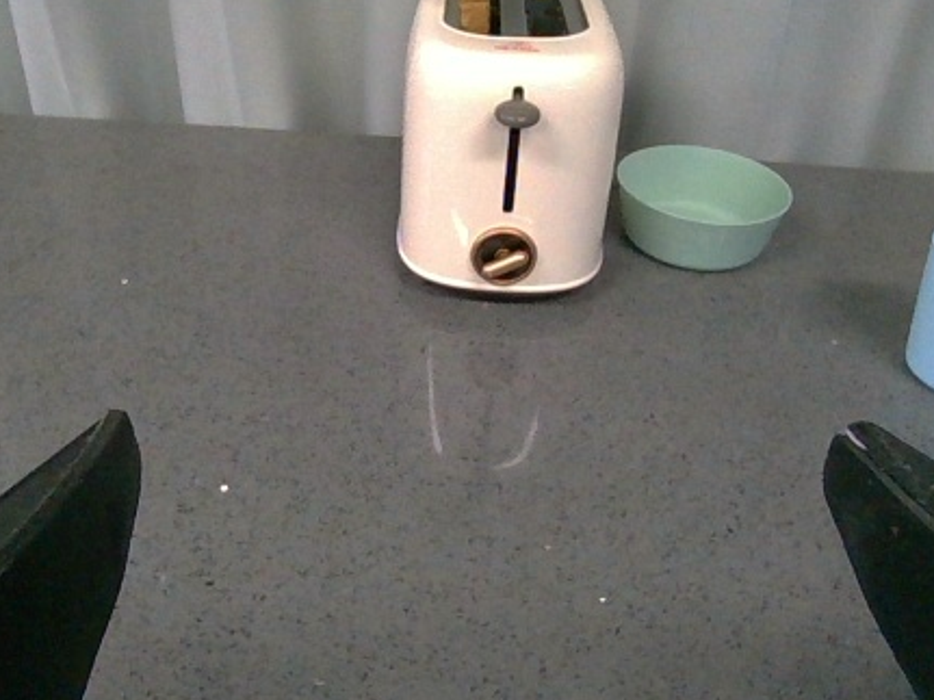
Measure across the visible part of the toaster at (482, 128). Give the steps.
Real size ~ 12.6 cm
Endpoints: (403, 124), (617, 137)
Size in the image = sqrt((617 - 403)**2 + (137 - 124)**2) = 214 px
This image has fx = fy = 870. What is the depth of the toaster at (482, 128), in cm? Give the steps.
Distance from the camera = focal length * real size / size in the image = 870 * 12.6 / 214 = 51.2 cm
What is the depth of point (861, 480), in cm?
9.3
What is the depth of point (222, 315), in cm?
54.5
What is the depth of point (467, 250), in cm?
52.9
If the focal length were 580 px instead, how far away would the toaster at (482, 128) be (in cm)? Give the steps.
Distance from the camera = focal length * real size / size in the image = 580 * 12.6 / 214 = 34.1 cm
